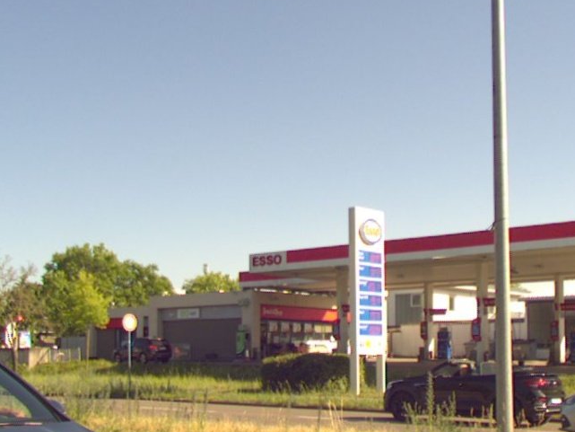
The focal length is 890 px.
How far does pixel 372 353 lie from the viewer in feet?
103

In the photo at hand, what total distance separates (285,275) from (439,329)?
21.4 meters

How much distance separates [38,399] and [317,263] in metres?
37.9

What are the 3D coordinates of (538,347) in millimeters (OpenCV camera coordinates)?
(17268, 8779, 61512)

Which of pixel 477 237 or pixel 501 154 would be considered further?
pixel 477 237

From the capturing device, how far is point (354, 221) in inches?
1239

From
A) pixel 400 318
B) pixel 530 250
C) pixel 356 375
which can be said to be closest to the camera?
pixel 356 375

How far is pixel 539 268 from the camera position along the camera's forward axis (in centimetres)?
4415

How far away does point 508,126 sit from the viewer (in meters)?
10.1

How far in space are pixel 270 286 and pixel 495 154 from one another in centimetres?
4385

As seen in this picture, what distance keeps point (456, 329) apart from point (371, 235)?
3403 centimetres

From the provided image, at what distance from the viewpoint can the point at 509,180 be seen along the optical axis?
10109 millimetres

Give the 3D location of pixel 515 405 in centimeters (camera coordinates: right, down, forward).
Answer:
(248, 200, 965)

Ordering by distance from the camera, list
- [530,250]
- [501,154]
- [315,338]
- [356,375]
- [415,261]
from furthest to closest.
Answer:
[315,338] > [415,261] > [530,250] > [356,375] > [501,154]

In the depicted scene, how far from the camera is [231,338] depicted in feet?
182

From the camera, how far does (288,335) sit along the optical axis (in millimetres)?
57559

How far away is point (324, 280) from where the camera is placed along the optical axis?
164ft

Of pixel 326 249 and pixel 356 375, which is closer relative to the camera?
pixel 356 375

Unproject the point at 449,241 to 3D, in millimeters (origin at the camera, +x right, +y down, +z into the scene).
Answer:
(6925, 1088, 38724)

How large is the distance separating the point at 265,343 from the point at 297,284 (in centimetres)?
574

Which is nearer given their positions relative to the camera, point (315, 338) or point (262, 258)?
point (262, 258)

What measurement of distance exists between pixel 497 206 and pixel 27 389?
20.2 ft

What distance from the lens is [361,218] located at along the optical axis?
31.7 meters
